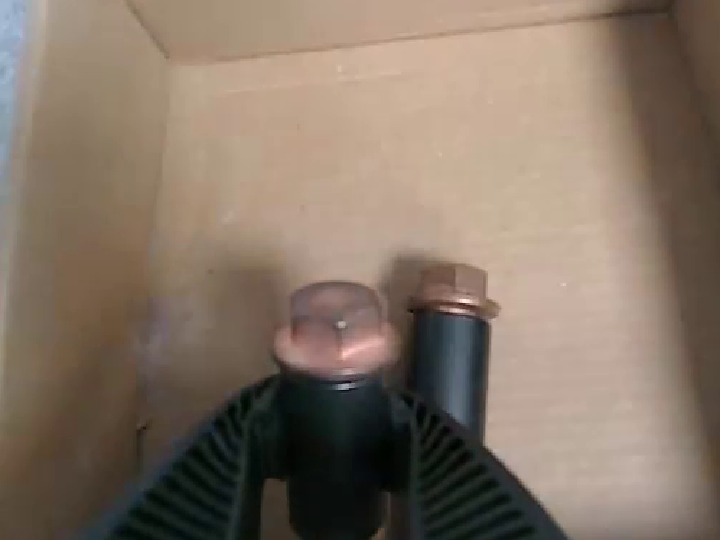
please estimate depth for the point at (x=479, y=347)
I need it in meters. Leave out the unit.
0.144
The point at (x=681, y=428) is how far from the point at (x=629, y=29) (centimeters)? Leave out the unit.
11.0
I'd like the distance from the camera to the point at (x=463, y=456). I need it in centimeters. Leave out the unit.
10.3
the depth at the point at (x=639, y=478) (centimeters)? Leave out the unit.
14.4
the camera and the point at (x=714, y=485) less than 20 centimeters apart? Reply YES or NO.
YES
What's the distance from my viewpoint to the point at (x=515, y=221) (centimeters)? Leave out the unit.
16.9
